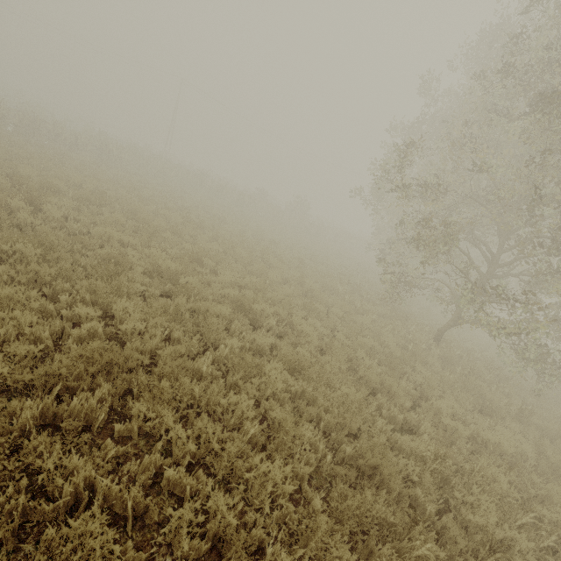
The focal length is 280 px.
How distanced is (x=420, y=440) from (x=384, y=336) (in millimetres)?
4786

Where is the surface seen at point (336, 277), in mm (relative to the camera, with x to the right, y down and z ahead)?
(3045, -168, 15344)

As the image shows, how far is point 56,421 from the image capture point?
356 cm

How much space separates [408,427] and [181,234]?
10.6 m

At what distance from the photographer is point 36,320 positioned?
4.34m

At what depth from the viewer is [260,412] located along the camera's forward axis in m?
4.63

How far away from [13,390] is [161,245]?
22.5ft

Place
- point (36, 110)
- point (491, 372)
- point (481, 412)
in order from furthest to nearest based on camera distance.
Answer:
point (36, 110), point (491, 372), point (481, 412)

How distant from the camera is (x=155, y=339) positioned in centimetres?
523

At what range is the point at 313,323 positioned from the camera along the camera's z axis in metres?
8.73

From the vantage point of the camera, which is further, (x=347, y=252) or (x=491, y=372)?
(x=347, y=252)

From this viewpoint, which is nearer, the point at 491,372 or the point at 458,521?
the point at 458,521

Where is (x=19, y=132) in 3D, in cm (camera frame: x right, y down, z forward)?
(-1599, -906, 1720)

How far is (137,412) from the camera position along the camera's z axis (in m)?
3.81

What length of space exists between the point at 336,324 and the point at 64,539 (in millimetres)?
8122

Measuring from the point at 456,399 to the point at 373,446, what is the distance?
15.6 feet

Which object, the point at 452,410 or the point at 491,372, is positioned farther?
the point at 491,372

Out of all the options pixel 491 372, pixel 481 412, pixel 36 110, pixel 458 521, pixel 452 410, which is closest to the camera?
pixel 458 521

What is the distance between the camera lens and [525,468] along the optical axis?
6328 millimetres

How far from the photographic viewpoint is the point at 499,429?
6.76 meters

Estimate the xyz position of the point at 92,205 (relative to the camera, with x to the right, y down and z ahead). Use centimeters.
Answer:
(-728, -290, 1087)

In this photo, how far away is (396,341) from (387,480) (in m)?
6.82

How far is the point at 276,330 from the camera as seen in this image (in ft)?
25.2
